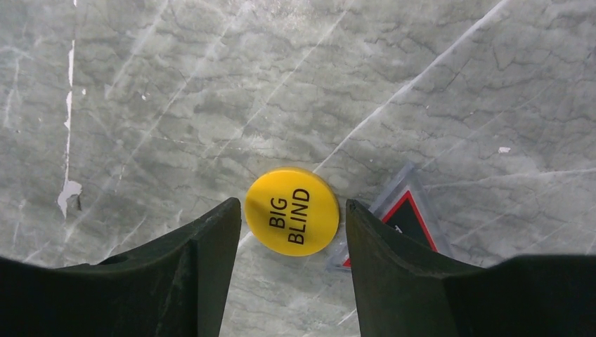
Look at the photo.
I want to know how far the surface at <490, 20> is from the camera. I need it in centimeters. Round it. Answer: about 12cm
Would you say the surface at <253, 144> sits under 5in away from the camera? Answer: no
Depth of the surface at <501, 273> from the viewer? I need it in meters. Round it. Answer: about 0.04m
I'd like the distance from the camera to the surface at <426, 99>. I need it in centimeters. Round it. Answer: about 13cm
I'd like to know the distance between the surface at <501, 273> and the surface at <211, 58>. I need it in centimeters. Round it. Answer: about 14cm
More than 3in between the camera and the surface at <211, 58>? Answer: yes
